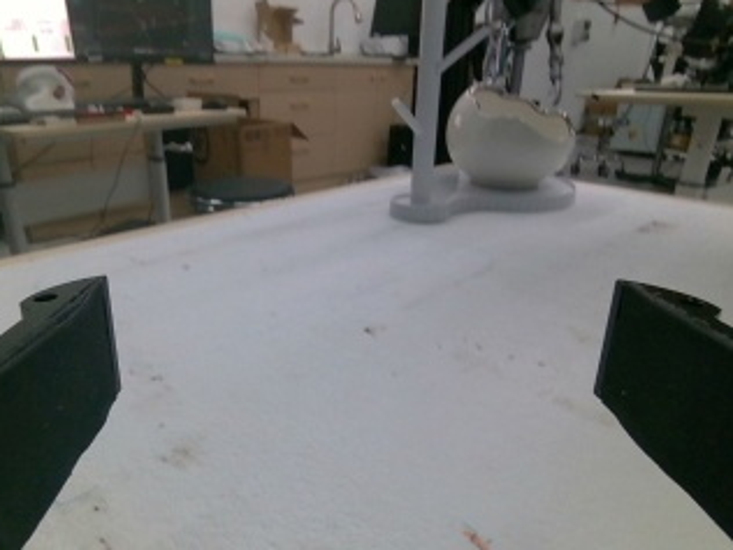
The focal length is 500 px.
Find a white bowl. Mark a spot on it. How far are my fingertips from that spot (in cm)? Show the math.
Where the fingertips would meet: pixel (352, 299), depth ~ 11.2 cm
White bowl: pixel (509, 138), depth ~ 50.4 cm
Ahead = object depth - fingertip depth = 50.4 - 11.2 = 39.2 cm
Right of the fingertips ~ 19.6 cm
Down from the fingertips ~ -13.9 cm
Distance = sqrt(ahead**2 + right**2 + down**2) = sqrt(39.2**2 + 19.6**2 + (-13.9)**2) = 46.0 cm
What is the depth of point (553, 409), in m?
0.211
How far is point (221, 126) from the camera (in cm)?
224.0
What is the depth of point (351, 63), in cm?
302.7
